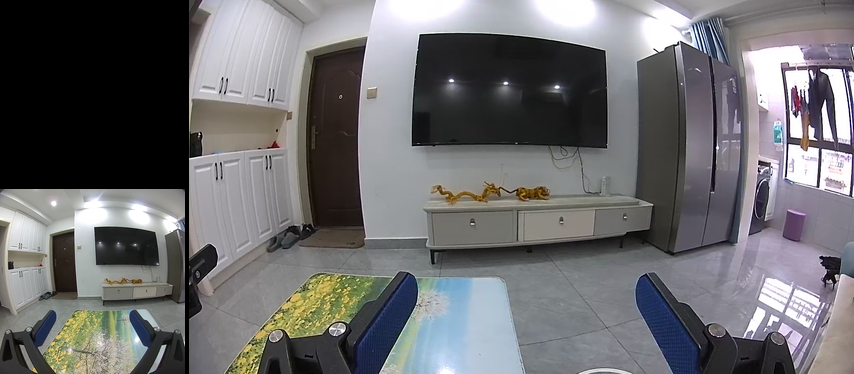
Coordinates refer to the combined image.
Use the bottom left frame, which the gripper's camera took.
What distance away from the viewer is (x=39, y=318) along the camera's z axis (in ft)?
4.169

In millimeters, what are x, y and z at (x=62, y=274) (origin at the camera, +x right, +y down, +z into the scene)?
(-955, -243, 2732)

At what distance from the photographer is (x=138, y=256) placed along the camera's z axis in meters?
1.714

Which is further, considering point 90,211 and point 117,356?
point 90,211

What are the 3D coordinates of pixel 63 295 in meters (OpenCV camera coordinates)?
(-0.859, 0.419, 2.471)

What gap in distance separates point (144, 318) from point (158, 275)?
191.1cm

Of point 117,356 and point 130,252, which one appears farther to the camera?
point 130,252

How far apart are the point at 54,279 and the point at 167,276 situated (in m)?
3.502

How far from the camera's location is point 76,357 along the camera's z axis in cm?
25.2

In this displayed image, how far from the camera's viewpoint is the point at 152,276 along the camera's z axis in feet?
5.931

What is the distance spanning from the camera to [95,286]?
202.4 cm

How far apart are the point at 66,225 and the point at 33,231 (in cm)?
103.5

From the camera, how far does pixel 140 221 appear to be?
5.253ft

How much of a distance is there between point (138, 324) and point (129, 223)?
2.323 m

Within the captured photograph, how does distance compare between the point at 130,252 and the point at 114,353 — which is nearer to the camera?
the point at 114,353

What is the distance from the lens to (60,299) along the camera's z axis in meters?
2.203

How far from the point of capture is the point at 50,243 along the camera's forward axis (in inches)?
97.42
